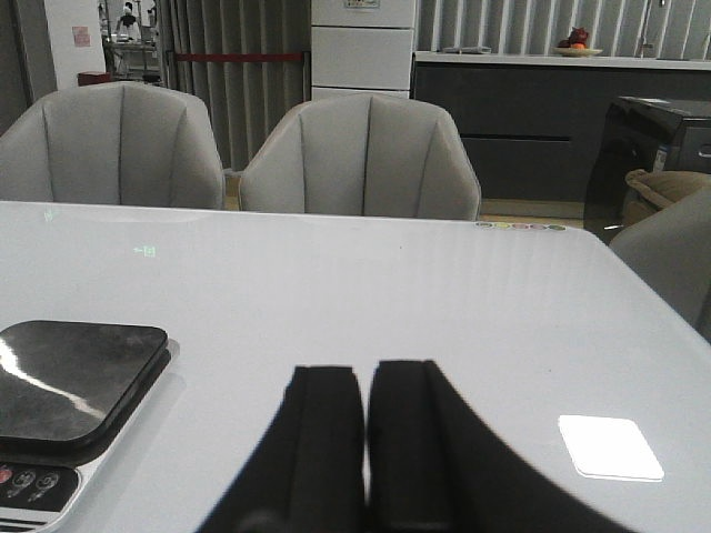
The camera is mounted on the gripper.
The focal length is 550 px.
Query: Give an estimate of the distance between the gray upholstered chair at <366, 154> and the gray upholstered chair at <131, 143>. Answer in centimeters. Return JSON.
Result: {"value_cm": 50.0}
